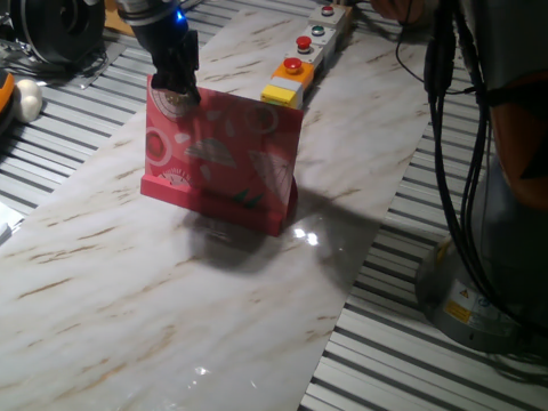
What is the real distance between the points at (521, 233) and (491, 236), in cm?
3.4
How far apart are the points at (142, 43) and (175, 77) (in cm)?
7.6
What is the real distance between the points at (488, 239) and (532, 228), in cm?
5.3
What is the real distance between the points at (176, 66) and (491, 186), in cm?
46.8
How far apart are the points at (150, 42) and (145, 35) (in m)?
0.011
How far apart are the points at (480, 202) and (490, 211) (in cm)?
1.9
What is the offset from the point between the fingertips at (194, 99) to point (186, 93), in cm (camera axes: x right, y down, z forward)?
-0.8, -0.4, -3.5
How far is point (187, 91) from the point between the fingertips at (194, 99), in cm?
3.6
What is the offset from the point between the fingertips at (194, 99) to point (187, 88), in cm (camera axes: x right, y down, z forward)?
-0.5, -0.9, -4.4
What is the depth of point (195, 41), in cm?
81.2
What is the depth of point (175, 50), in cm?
76.3
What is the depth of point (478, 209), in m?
0.689
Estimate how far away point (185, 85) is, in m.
0.802
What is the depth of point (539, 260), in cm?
65.5
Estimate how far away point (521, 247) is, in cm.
65.6
